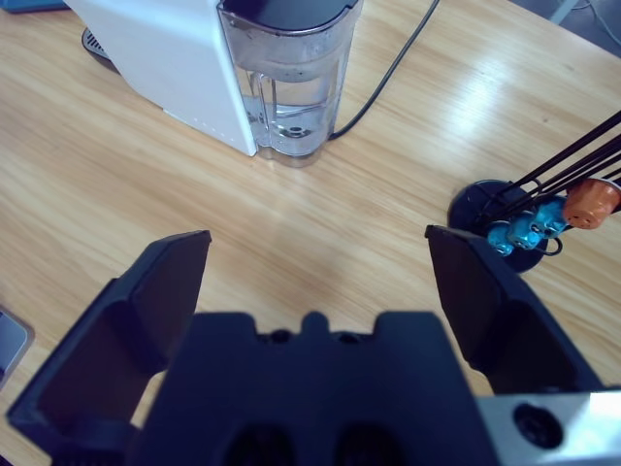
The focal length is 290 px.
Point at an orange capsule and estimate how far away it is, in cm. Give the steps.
Position in the image: (594, 199)
Endpoints: (575, 186), (605, 216)
Apparent size = sqrt((605 - 575)**2 + (216 - 186)**2) = 42 px
Real size ~ 2.8 cm
Depth = focal length * real size / apparent size = 290 * 2.8 / 42 = 19.3 cm
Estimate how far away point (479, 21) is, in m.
0.403
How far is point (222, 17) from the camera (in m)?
0.179
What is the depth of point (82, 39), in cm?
33.5
